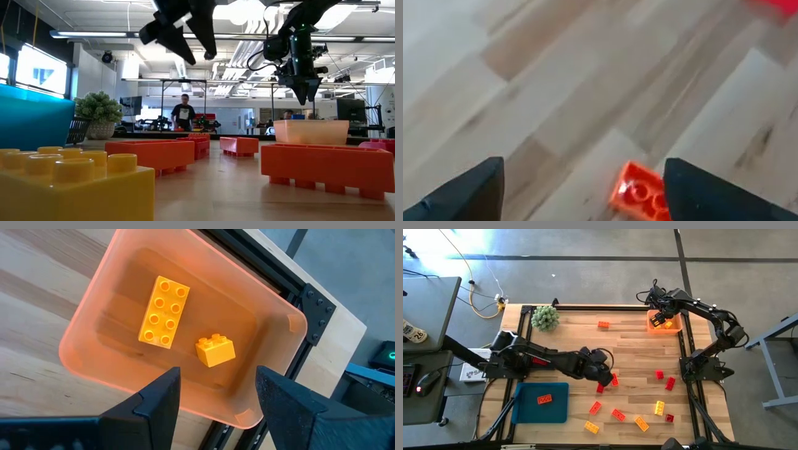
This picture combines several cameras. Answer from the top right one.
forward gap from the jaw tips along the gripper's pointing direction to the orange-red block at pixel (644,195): 110 mm
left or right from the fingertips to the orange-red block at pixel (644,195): Right
